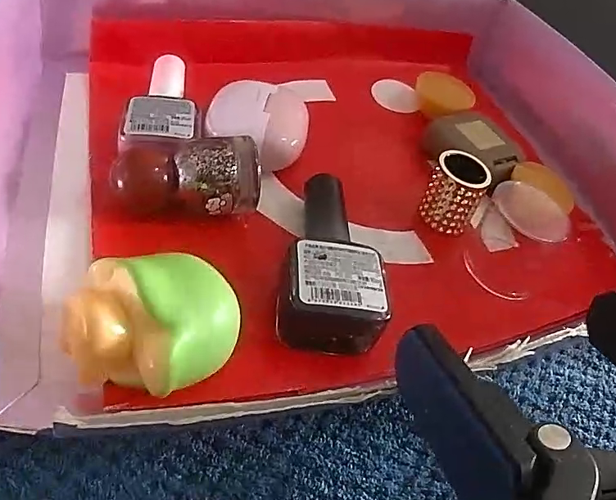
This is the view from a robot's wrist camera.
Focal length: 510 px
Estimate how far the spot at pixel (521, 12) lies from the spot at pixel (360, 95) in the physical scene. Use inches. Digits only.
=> 5.5
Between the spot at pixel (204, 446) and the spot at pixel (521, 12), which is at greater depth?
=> spot at pixel (521, 12)
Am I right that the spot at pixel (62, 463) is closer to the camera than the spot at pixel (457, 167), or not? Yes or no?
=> yes
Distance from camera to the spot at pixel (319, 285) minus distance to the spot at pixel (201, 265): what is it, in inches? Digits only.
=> 0.9
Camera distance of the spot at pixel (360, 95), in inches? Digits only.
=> 11.5
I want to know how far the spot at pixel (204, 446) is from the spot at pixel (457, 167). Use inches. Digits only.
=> 6.1
